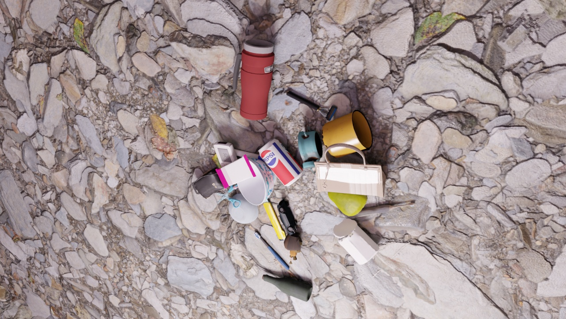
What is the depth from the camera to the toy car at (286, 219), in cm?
124.9
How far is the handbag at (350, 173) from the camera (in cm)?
102.2
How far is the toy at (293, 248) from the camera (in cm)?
127.8
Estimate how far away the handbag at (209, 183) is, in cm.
132.7
